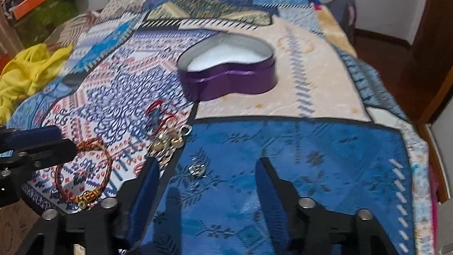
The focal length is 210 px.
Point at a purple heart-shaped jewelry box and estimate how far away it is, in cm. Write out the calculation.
Position in the image: (224, 64)
Opposite edges: (177, 71), (274, 58)
Size in the image = sqrt((274 - 177)^2 + (71 - 58)^2) = 98 px
Physical size: about 9.3 cm
Depth = focal length * physical size / size in the image = 210 * 9.3 / 98 = 19.9 cm
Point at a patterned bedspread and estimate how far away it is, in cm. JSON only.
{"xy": [333, 133], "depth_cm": 14.3}
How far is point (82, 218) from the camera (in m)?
0.064
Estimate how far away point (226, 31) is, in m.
0.322
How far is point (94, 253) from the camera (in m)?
0.047
